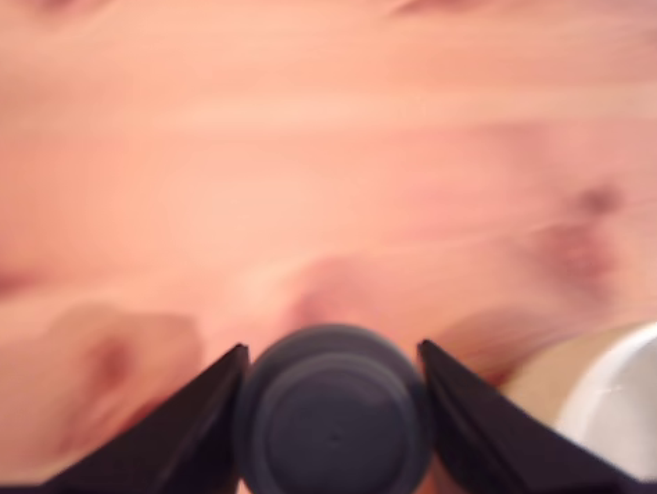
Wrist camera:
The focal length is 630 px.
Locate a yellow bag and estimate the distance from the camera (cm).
Not found
